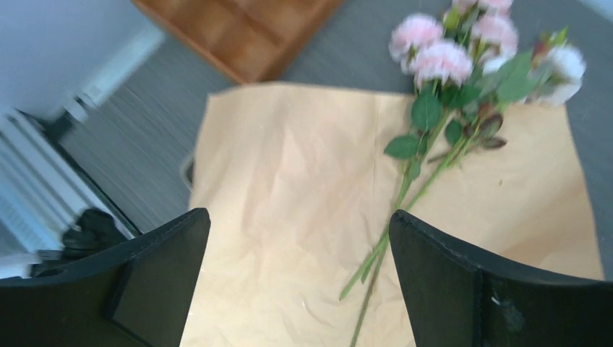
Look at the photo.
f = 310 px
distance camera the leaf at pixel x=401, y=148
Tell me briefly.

393mm from the camera.

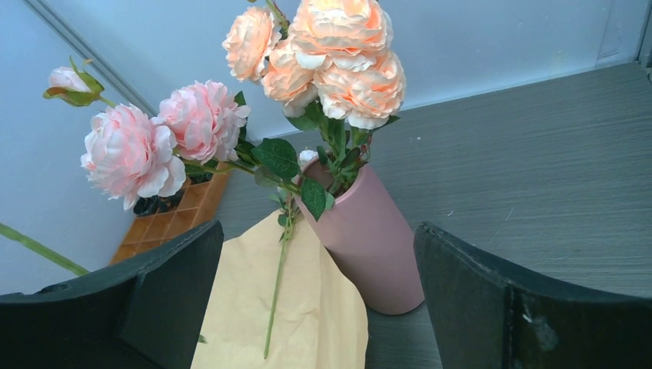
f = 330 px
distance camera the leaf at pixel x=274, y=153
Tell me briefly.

301mm from the camera.

